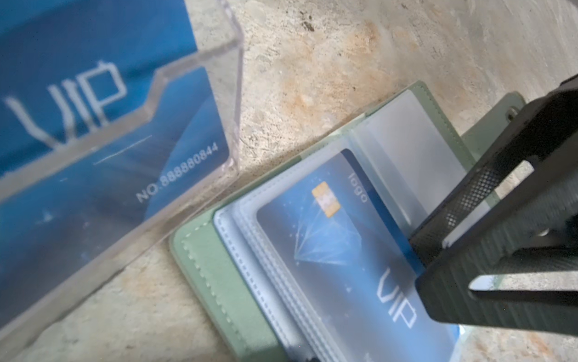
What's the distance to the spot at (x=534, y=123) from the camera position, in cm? 11.2 centimeters
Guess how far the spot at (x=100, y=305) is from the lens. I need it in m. 0.083 meters
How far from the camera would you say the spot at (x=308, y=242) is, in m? 0.101 meters
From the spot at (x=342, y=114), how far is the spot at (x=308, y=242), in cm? 6.9 centimeters
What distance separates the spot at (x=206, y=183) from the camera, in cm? 9.8 centimeters
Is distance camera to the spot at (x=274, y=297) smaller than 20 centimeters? yep
